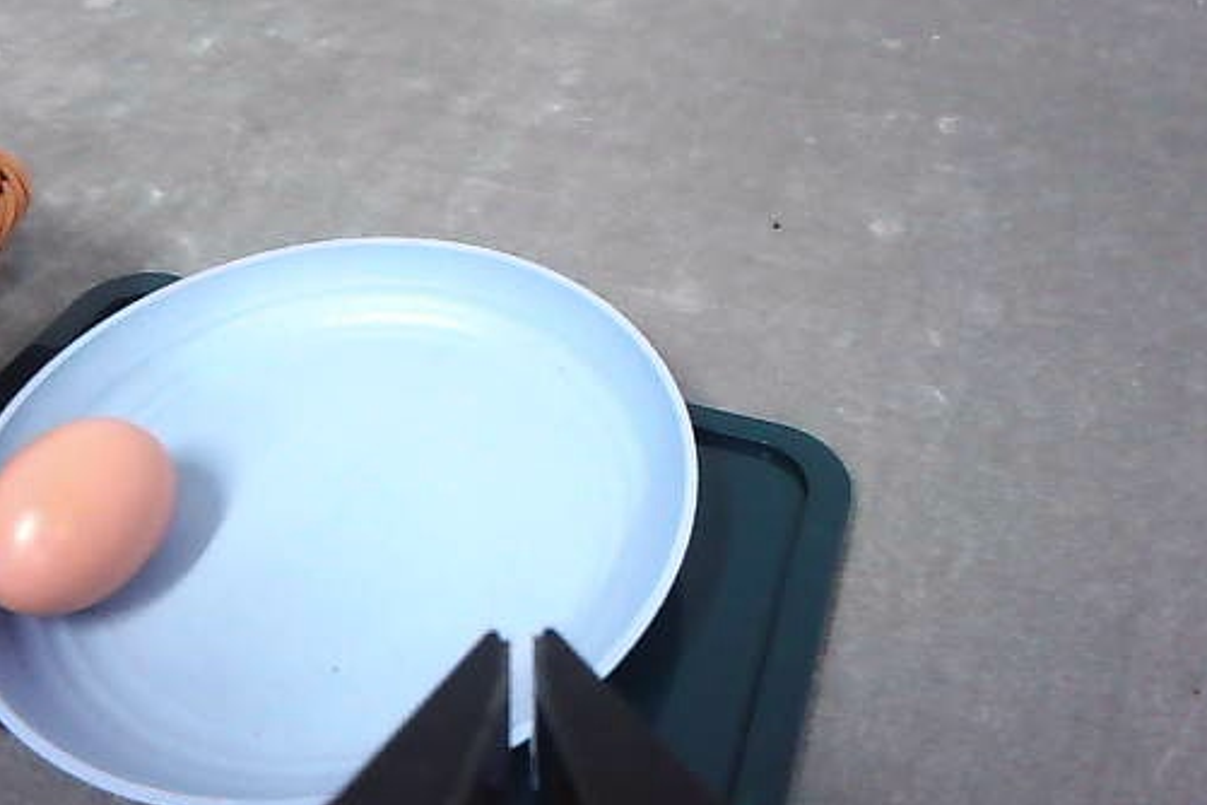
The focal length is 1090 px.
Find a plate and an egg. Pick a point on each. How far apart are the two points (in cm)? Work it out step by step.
Plate: pixel (430, 447), depth: about 32.7 cm
Egg: pixel (75, 512), depth: about 27.0 cm
Difference across the image: about 8.4 cm
Depth difference = 32.7 - 27.0 = 5.7 cm
Total distance = sqrt(difference across the image^2 + depth difference^2) = sqrt(8.4^2 + 5.7^2) = 10.2 cm
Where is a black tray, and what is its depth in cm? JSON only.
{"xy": [719, 676], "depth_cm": 27.7}
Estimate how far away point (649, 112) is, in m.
0.479
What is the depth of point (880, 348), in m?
0.369
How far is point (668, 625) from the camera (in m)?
0.288
